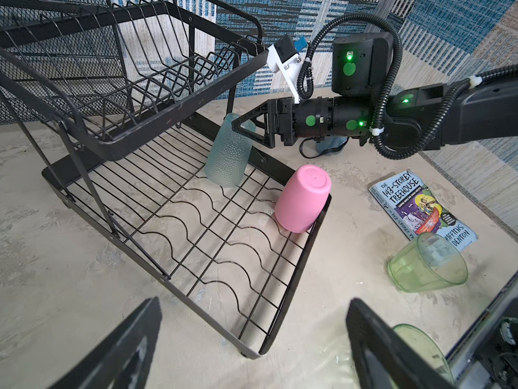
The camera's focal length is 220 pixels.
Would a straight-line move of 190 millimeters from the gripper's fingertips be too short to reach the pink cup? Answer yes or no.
yes
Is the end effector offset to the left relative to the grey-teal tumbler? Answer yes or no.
no
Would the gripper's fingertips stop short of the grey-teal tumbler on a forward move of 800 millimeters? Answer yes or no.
no
